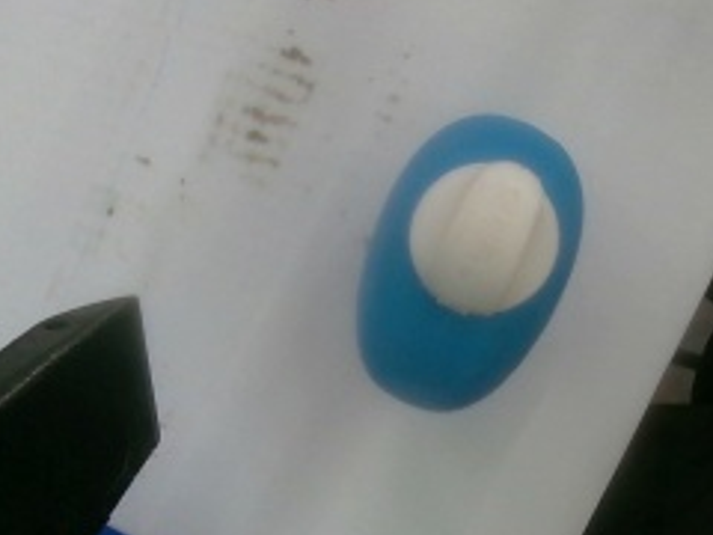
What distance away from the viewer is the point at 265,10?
33.9 cm

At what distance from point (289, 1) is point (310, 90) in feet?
0.15

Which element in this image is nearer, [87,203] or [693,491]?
[87,203]

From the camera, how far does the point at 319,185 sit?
335 millimetres

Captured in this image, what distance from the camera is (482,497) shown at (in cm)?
32.5

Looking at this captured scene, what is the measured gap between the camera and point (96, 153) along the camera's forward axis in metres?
0.35

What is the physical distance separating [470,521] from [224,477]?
13.1 cm

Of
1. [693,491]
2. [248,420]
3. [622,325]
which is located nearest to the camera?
[622,325]

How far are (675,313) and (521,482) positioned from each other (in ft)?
0.38

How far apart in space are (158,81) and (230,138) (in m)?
0.05

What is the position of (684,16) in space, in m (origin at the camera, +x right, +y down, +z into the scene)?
(0.164, -0.125, 0.314)

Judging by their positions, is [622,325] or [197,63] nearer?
[622,325]

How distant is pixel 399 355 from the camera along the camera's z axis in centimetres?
16.8

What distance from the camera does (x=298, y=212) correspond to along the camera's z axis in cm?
33.7

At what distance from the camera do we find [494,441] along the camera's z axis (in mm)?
324

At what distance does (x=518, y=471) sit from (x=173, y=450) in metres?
0.18

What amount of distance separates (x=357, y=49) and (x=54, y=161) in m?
0.17

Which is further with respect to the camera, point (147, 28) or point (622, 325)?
point (147, 28)

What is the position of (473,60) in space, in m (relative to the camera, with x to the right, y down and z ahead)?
(0.060, -0.104, 0.326)

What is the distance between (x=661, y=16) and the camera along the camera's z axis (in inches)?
12.43

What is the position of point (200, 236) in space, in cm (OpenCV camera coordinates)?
(-8.0, -1.6, 34.3)

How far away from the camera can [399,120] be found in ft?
1.08

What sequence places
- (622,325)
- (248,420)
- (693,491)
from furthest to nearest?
(693,491), (248,420), (622,325)
